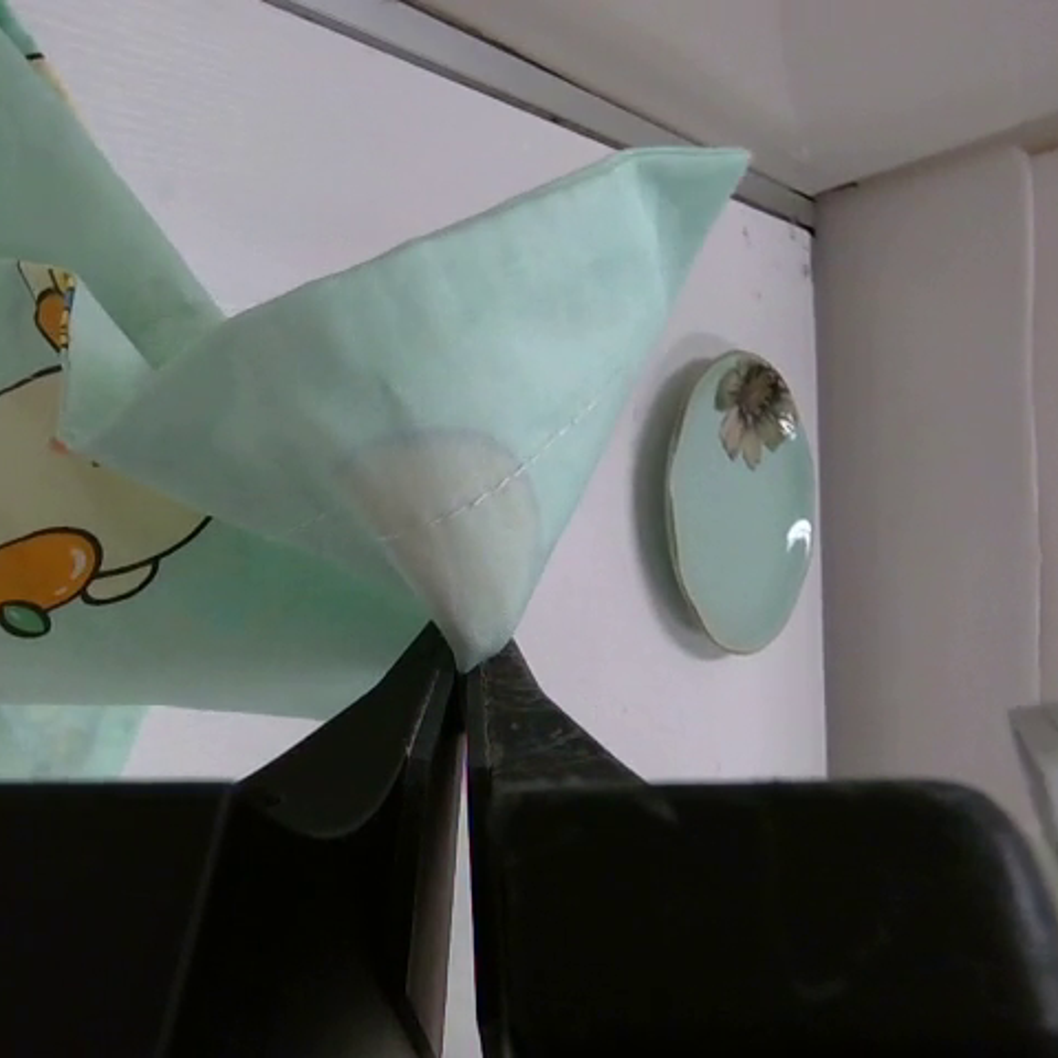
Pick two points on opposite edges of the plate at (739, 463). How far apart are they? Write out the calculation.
Real size ≈ 19.8 cm
Opposite edges: (741, 351), (741, 651)
Apparent size = 651 − 351 = 300 px
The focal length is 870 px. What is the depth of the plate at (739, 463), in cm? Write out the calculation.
Depth = focal length × real size ÷ apparent size = 870 × 19.8 ÷ 300 = 57.4 cm
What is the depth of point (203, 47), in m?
0.304
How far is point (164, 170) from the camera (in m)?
0.293
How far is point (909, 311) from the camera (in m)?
0.704
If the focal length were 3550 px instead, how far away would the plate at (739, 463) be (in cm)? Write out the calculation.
Depth = focal length × real size ÷ apparent size = 3550 × 19.8 ÷ 300 = 234.3 cm
